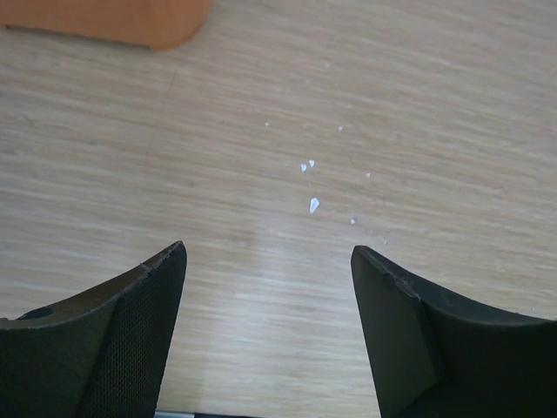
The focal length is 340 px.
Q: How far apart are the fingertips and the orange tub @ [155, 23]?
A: 0.26m.
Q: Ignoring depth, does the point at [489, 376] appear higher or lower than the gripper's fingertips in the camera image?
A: Lower.
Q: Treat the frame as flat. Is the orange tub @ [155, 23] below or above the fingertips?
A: Above.
